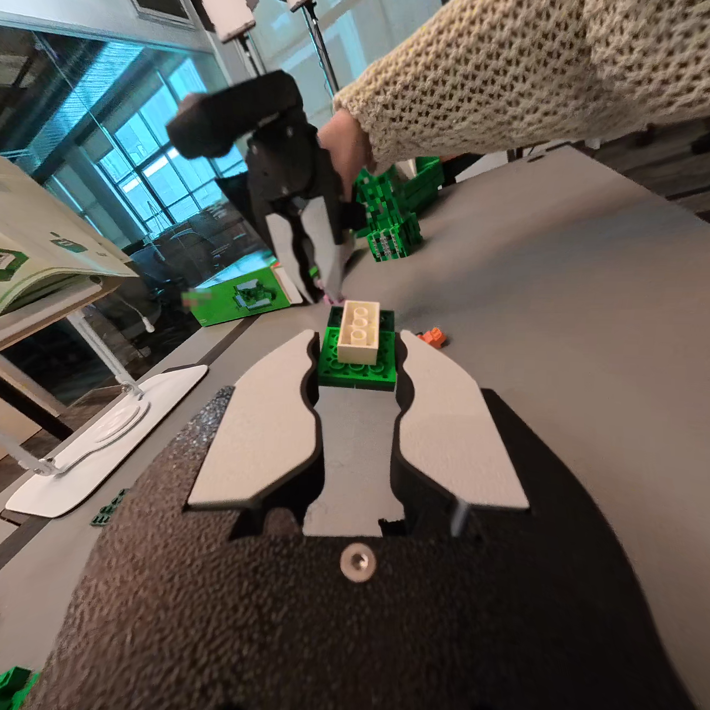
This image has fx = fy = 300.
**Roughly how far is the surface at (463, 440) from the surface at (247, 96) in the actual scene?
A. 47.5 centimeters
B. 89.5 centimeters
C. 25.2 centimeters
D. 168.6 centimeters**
C

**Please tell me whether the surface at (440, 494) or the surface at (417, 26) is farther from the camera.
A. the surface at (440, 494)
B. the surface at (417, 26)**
B

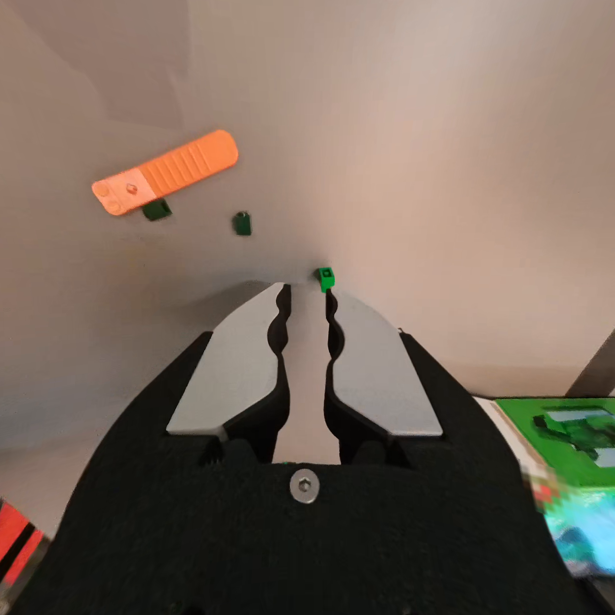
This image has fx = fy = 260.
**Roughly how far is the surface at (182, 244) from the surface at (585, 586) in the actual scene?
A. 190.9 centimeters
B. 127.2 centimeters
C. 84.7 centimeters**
B

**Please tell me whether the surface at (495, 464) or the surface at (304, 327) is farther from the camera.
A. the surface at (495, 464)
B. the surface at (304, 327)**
B

